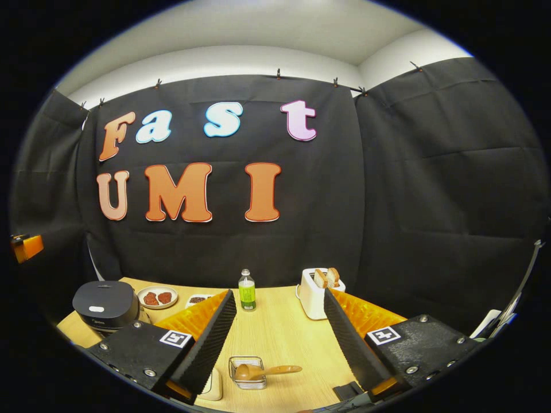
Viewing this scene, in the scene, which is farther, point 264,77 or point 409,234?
point 264,77

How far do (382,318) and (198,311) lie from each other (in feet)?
0.406

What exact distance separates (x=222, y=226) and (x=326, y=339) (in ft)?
2.289

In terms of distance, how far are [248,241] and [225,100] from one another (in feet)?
2.826

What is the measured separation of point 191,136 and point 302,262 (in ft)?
3.088

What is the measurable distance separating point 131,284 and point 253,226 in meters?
0.808

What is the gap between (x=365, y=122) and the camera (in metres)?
0.925

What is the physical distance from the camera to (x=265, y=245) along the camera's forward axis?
2.897 feet

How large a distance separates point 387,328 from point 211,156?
916 mm

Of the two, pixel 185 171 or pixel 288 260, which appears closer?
pixel 185 171

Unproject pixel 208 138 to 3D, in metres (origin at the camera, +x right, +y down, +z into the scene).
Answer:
(-0.333, -0.387, 0.817)

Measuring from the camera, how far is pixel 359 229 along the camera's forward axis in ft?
3.125

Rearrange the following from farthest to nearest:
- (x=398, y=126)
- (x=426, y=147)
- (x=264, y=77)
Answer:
(x=264, y=77) → (x=398, y=126) → (x=426, y=147)

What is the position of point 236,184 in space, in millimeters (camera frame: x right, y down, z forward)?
(-186, -119, 850)

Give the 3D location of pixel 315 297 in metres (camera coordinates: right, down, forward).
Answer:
(0.132, 0.335, 0.520)

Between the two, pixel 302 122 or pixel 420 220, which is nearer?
pixel 420 220

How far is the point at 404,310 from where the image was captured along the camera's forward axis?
59.7 centimetres

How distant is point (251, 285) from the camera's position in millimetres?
617

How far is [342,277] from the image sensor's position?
95.1cm

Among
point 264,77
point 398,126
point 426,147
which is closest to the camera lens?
point 426,147

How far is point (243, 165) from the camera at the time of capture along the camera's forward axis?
85.2 centimetres

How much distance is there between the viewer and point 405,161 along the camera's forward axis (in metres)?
0.712

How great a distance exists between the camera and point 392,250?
0.755 meters
